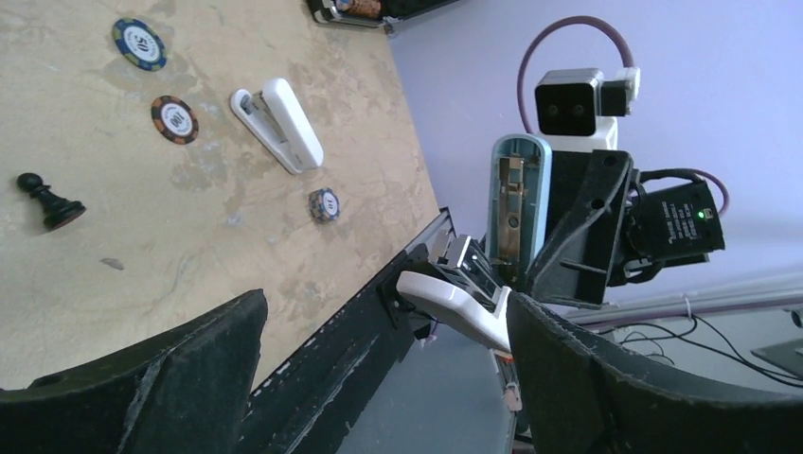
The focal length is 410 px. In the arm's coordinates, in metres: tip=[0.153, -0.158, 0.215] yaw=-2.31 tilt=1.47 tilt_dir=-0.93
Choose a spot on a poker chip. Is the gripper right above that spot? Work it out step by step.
Poker chip: pixel (137, 42)
Going straight down, the gripper lands at: (68, 353)
Error right in the picture ≈ -0.040 m, ignoring height (the point only appears right of the landing spot because of the viewpoint)
Error up in the picture ≈ 0.226 m
Picture right, in the arm's axes = (cos(yaw), sin(yaw)) = (cos(-2.31), sin(-2.31)) = (-0.674, -0.739)
Picture up, in the arm's axes = (-sin(yaw), cos(yaw)) = (0.739, -0.674)
Move = error right × picture right + error up × picture up = -0.040 × (-0.674, -0.739) + 0.226 × (0.739, -0.674) = (0.194, -0.123) m
New position = tip + move = (0.153, -0.158) + (0.194, -0.123) = (0.347, -0.281) m
Distance to move = √(0.194² + (-0.123)²) = 0.230 m
Lined up (within 0.02 m)? 0.230 ≥ 0.02, so no
